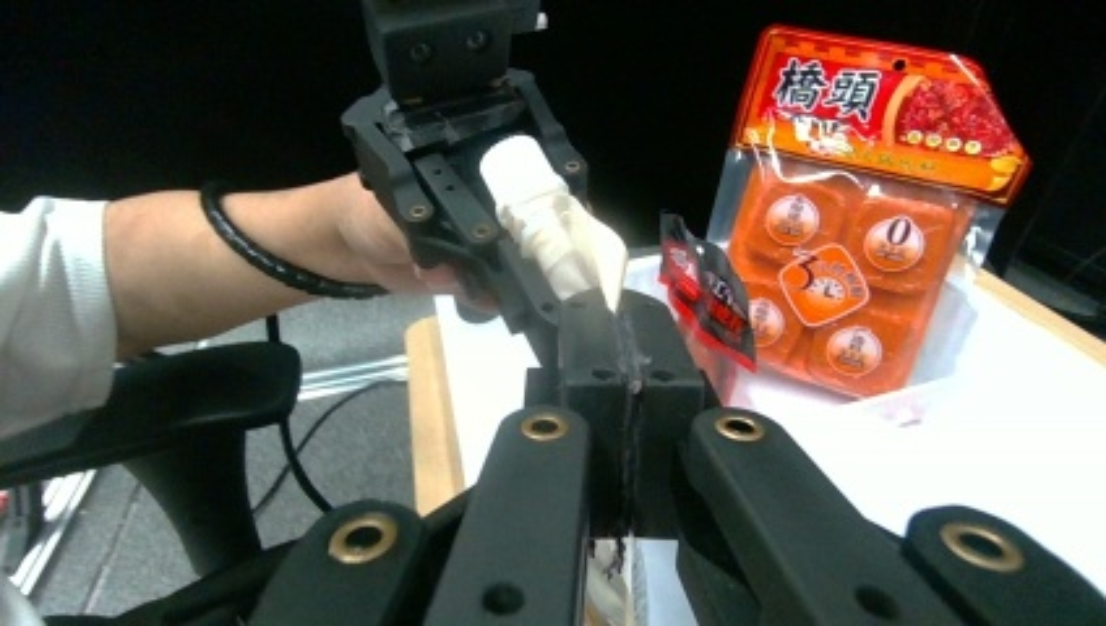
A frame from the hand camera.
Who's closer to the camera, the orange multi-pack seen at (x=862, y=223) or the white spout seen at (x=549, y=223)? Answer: the white spout
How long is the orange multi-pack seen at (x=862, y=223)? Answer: 24.0 cm
